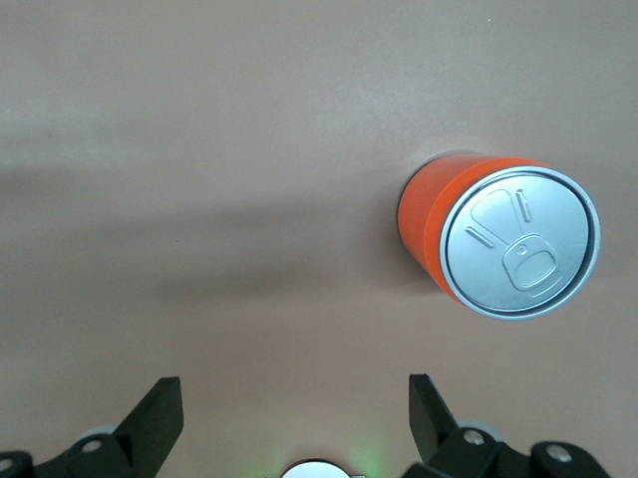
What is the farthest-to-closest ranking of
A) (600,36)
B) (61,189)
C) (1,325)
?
(1,325)
(61,189)
(600,36)

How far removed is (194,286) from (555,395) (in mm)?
643

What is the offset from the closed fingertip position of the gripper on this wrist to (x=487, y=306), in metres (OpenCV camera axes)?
(0.190, 0.011, 0.251)

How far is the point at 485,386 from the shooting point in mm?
660

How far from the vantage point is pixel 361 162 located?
0.58m

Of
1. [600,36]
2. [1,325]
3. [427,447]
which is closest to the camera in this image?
[427,447]

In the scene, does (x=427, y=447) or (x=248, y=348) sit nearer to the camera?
(x=427, y=447)

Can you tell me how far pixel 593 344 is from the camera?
2.093ft

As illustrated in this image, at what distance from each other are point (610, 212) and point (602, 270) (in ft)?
0.31

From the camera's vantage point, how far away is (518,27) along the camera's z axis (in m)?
0.53

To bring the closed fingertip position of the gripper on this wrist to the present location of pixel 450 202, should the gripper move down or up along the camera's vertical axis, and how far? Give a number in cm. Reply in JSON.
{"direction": "up", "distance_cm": 9.9}

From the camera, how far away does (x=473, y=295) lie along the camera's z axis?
411mm

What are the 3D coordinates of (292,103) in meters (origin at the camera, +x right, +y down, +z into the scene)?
(-0.042, -0.201, 0.563)

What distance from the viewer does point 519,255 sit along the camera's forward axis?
400mm

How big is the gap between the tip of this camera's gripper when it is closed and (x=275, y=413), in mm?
578

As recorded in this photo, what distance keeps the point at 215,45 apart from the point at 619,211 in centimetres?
65.4

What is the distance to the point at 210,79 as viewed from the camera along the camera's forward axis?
21.98 inches

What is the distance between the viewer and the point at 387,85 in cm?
55.5

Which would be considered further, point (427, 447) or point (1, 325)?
point (1, 325)

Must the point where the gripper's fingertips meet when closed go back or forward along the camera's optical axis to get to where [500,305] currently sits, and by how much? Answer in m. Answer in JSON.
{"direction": "forward", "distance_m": 0.250}

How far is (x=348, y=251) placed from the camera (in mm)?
612

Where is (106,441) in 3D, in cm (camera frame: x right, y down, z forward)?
(-6.1, 5.7, 10.9)

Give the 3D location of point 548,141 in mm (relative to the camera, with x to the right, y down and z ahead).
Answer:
(337, -146, 567)

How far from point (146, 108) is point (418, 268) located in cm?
48.2

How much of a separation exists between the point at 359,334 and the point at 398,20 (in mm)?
479

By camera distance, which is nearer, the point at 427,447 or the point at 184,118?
the point at 427,447

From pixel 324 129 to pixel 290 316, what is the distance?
0.991 feet
